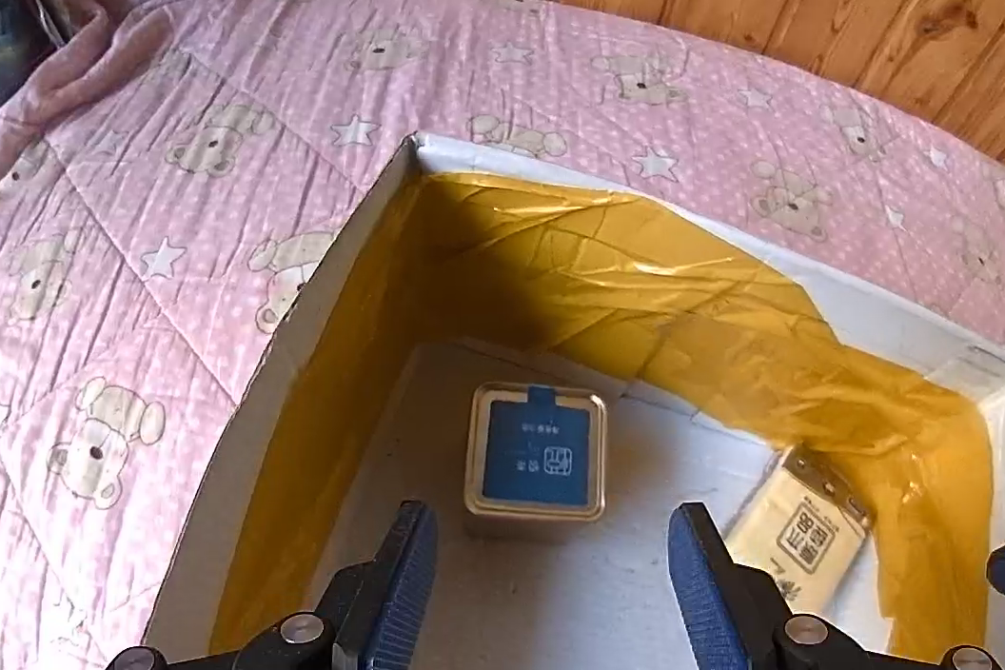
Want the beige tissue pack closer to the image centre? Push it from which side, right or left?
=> Right
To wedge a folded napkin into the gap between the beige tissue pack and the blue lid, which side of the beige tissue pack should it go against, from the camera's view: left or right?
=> Left
